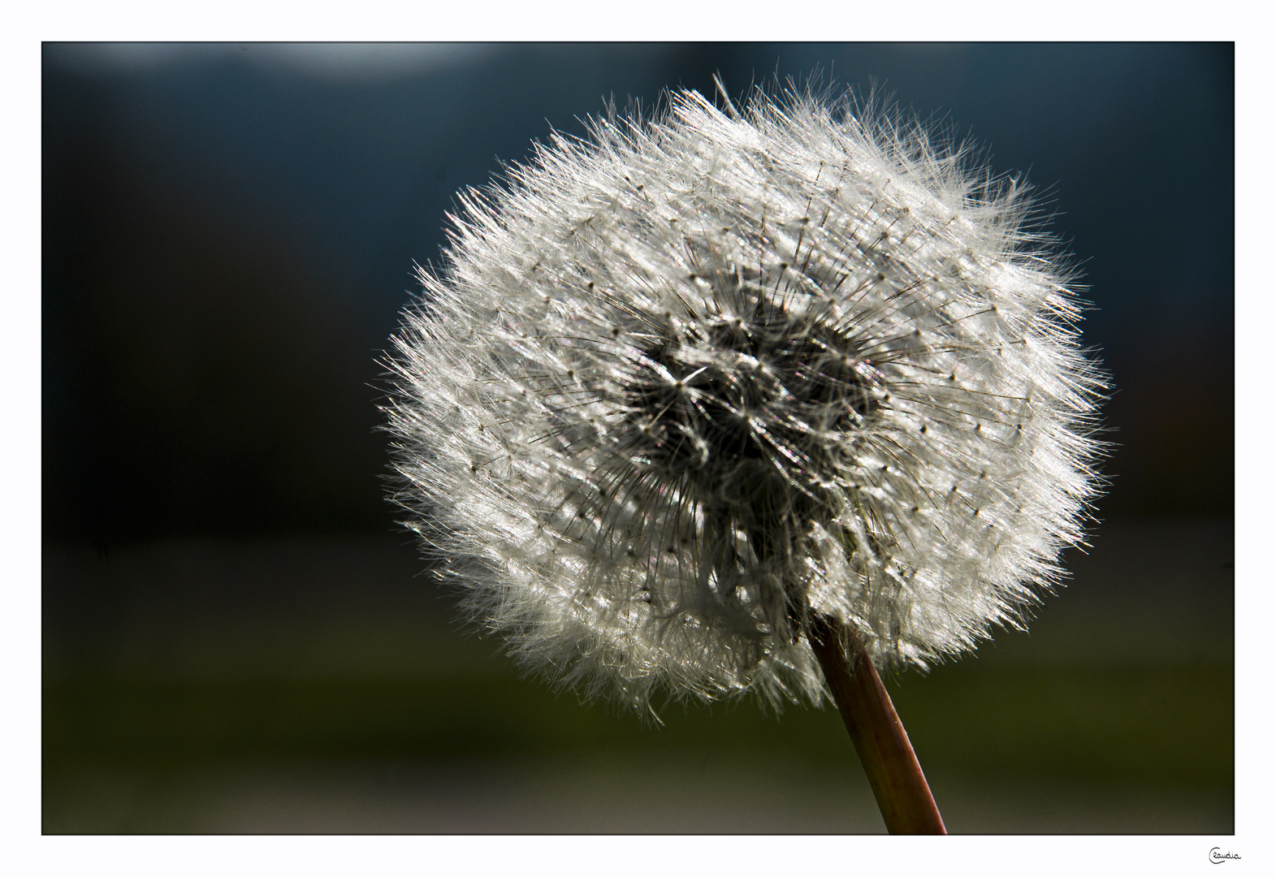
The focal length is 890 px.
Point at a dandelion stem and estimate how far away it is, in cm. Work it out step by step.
Position in the image: (877, 732)
Endpoints: (823, 617), (923, 834)
Size in pixels = √((923 - 823)² + (834 - 617)²) = 239 px
Real size ≈ 1.4 cm
Distance from the camera = focal length × real size / size in pixels = 890 × 1.4 / 239 = 5.2 cm
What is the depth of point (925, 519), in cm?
5.5
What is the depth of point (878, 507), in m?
0.055
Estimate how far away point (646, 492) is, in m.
0.054
